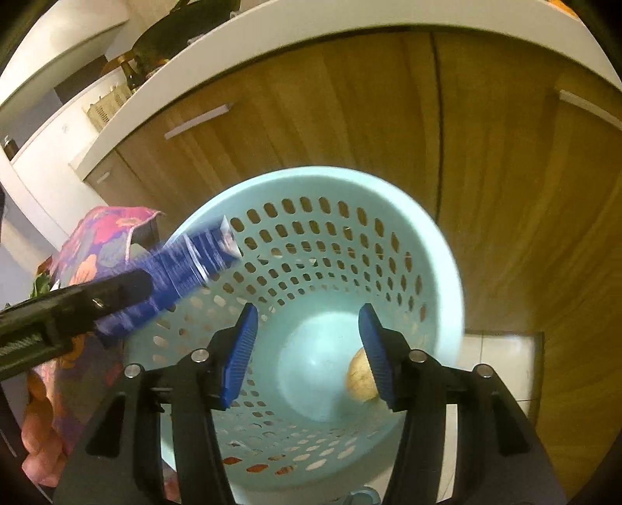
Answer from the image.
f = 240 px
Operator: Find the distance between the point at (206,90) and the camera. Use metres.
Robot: About 0.224 metres
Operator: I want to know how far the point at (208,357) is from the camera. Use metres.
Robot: About 0.074 metres
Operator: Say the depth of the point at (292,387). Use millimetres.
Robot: About 316 millimetres
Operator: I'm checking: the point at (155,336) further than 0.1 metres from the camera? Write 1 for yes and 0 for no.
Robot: 1
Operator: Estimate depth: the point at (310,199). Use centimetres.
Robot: About 23.0 centimetres
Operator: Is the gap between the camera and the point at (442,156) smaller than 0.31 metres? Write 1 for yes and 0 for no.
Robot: 1
